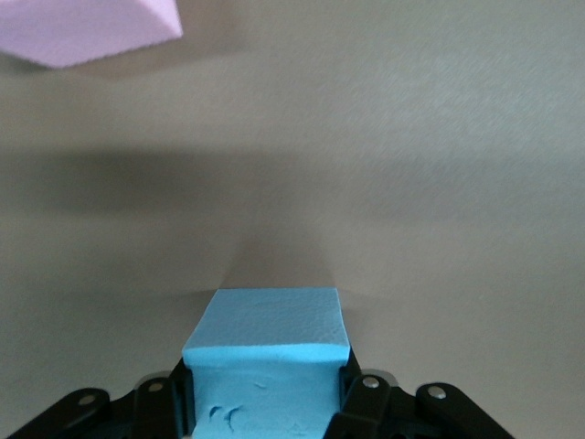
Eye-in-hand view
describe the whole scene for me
A wrist-camera view looks onto a plain grey surface with soft shadows across it. A light blue foam-like block sits between two black gripper fingers at the bottom edge. Part of a light purple block shows in the top left corner.

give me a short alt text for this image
A light blue block between black gripper fingers over a grey surface, with a purple block in the corner.

What's the distance from my viewpoint to the surface at (283,369)?
120 millimeters

ok so the surface at (225,41) and the light blue block at pixel (267,361), which one is further away from the camera in this shot
the surface at (225,41)

Say the depth of the surface at (177,37).
151 millimeters

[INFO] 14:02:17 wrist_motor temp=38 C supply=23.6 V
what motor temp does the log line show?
38 C

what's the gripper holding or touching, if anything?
a light blue block

how far away is the surface at (337,254) from the camera in this shot
171 millimeters

